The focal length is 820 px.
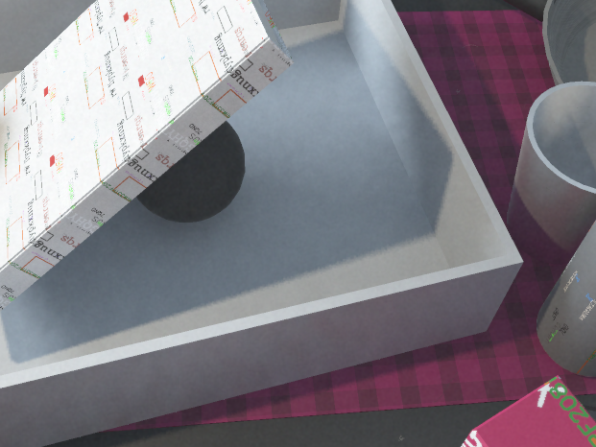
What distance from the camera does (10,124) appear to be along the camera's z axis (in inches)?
17.45

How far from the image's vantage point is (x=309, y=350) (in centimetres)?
40.6

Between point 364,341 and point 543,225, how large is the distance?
0.123 m

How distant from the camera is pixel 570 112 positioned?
0.460 metres

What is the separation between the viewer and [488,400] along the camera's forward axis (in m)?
0.432

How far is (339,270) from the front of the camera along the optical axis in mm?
469

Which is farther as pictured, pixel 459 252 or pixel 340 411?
pixel 459 252

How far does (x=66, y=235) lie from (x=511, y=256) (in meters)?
0.208

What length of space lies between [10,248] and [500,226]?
23.3 cm

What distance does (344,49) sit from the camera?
1.864ft

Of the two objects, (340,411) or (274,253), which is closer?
(340,411)

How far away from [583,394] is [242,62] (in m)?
0.258

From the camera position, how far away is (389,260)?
0.474 m

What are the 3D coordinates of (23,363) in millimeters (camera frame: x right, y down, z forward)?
(-142, 72, 428)

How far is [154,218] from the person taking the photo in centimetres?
48.2

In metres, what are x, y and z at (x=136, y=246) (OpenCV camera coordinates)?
(-0.092, 0.013, 0.471)
